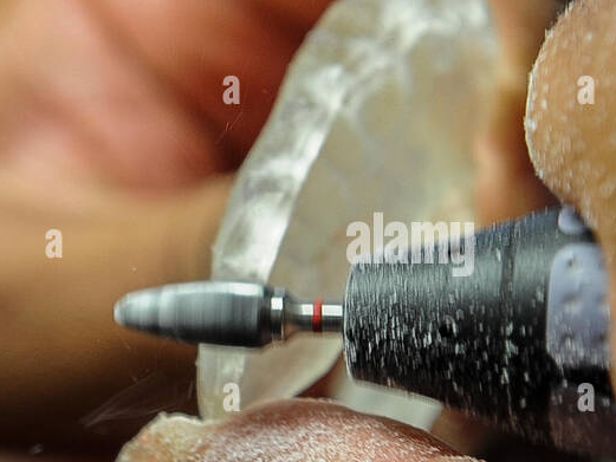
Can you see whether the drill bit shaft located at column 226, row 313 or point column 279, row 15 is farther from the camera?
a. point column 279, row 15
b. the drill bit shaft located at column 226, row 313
a
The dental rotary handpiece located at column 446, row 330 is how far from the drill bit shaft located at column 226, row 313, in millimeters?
26 millimeters
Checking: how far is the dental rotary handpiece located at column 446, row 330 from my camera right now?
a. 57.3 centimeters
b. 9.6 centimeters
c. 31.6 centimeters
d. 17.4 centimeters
d
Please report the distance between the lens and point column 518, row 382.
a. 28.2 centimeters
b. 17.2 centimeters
b
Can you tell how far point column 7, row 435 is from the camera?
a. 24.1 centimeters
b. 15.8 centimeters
a
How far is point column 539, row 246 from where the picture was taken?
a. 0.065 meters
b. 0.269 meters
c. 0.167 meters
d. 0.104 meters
c
